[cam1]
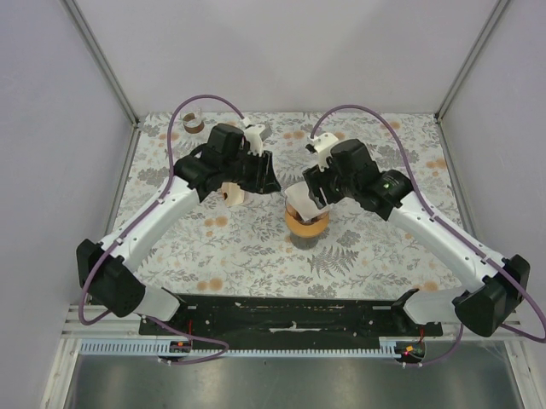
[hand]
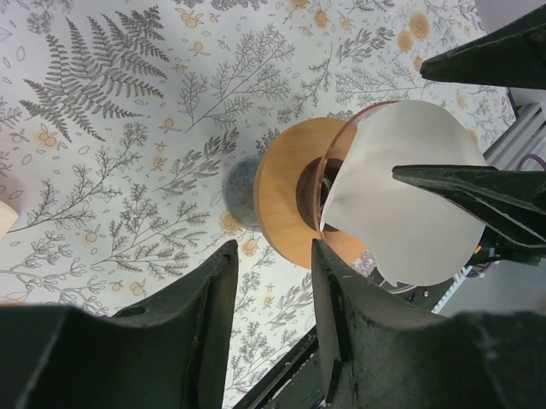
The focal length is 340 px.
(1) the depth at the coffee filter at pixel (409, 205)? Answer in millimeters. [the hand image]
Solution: ~187 millimeters.
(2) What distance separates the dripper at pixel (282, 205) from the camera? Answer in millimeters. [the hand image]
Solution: ~244 millimeters.
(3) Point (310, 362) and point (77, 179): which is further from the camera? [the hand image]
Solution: Point (310, 362).
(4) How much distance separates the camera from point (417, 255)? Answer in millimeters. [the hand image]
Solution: ~179 millimeters.
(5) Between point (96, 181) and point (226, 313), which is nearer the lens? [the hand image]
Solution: Point (226, 313).
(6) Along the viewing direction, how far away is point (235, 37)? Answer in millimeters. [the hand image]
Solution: ~367 millimeters.
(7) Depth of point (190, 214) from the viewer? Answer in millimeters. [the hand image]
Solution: ~356 millimeters.
